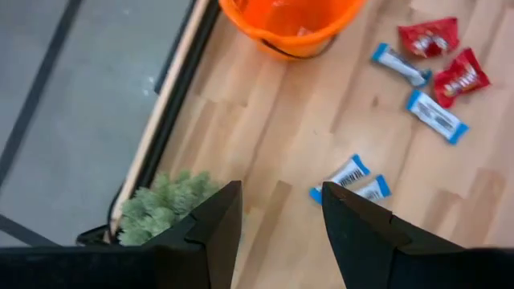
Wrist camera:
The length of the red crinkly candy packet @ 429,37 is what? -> I'd put the red crinkly candy packet @ 429,37 at 0.077 metres.
